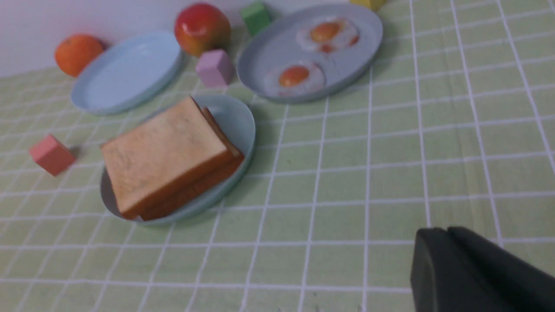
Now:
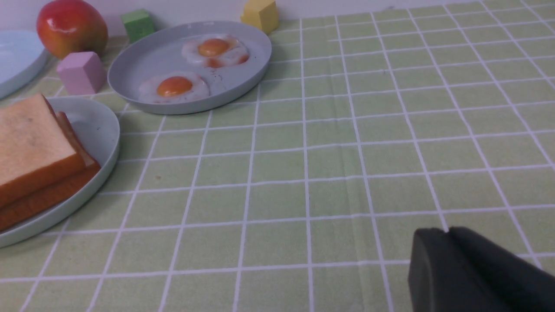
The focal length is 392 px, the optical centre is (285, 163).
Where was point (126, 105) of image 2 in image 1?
[254, 95]
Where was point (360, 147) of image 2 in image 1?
[478, 128]
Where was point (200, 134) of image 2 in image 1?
[320, 120]
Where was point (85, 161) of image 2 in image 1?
[232, 153]
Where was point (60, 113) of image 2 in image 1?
[204, 109]
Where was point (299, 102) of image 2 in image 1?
[413, 82]
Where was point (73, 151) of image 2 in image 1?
[223, 147]
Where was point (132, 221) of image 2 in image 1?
[273, 199]
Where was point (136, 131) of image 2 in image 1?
[266, 119]
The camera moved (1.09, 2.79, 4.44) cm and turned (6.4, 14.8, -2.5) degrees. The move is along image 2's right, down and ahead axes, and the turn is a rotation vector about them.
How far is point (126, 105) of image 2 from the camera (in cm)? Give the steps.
Match in image 1: (254, 95)
Lens distortion: small
With the camera's turn undone = (254, 95) rotated by (-6.4, -14.8, 2.5) degrees = (151, 134)
Disparity in y = 134 - 105 = 29 px
Pixels from centre = 134 - 163 = -29 px
Depth = (focal length * move down - pixels from centre * move ahead) / disparity = (392 * 2.79 - (-29) * 4.44) / 29 = (1093.68 - (-128.76)) / 29 = 1222.44 / 29 = 42.2 cm
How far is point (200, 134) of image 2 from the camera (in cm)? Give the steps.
Match in image 1: (320, 120)
Lens distortion: small
With the camera's turn undone = (320, 120) rotated by (-6.4, -14.8, 2.5) degrees = (219, 163)
Disparity in y = 163 - 134 = 29 px
Pixels from centre = 163 - 163 = 0 px
Depth = (focal length * move down - pixels from centre * move ahead) / disparity = (392 * 2.79 - 0 * 4.44) / 29 = (1093.68 - 0) / 29 = 1093.68 / 29 = 37.7 cm
